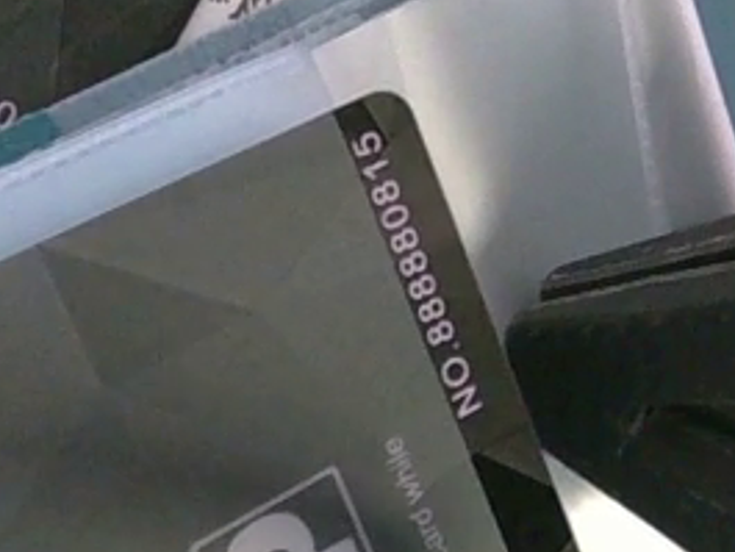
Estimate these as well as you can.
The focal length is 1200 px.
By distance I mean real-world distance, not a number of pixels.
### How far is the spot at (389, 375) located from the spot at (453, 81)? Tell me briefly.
Straight line: 3.9 cm.

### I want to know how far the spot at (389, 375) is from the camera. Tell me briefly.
Somewhere near 10.6 cm.

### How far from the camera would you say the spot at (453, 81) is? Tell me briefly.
Estimated at 13.1 cm.

